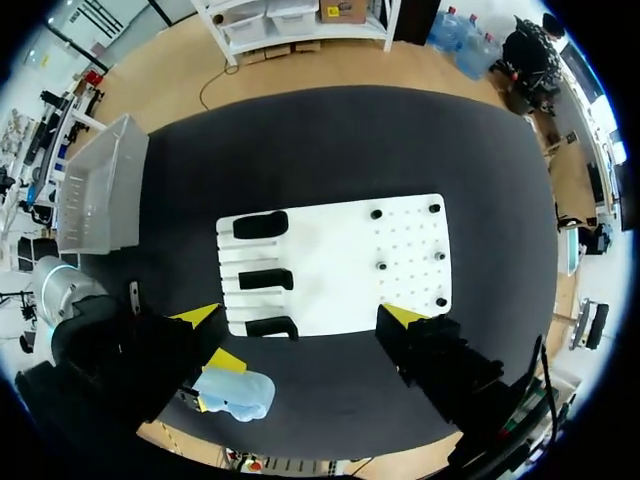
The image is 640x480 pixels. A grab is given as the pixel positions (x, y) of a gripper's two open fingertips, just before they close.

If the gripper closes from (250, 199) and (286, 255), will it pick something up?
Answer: Yes

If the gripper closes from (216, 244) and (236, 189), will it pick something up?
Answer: No

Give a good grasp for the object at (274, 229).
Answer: [[262, 207], [266, 248]]

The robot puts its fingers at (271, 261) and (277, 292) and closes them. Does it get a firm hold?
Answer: Yes

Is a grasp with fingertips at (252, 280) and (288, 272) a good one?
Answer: No

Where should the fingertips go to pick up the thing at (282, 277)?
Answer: [[267, 259], [272, 294]]

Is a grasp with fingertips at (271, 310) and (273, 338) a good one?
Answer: Yes

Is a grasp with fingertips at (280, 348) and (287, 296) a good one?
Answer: Yes

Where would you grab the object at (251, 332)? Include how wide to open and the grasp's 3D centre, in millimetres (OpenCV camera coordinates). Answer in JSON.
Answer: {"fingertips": [[271, 308], [277, 340]], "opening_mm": 42, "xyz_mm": [-39, 109, 235]}

